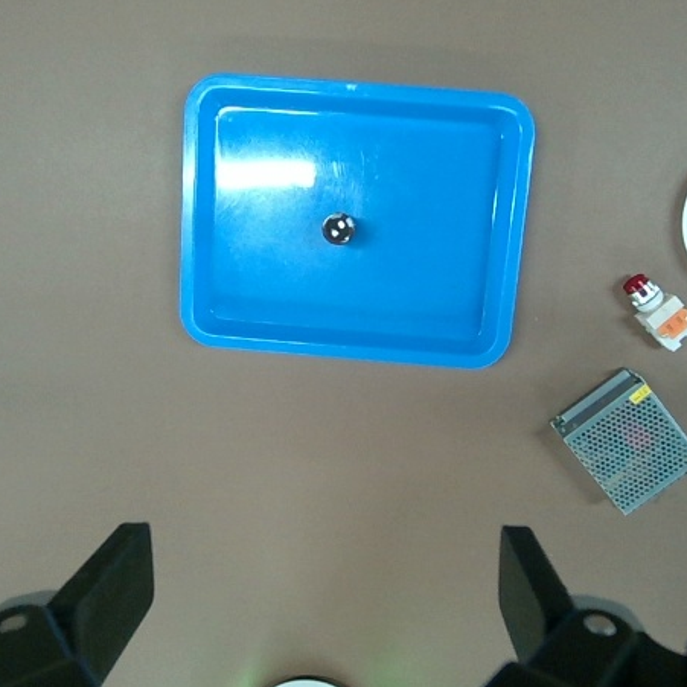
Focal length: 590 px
Query: Could you tell me the side and height adjustment to line the gripper up with the blue tray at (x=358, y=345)? (Unit: cm) Number only. Count left and up as positive.
Result: [-0.5, 1.4]
Query: Measured only along the gripper's pointing direction, how far away from the fingertips is the blue tray? (Unit: cm) Number only.
Result: 43.8
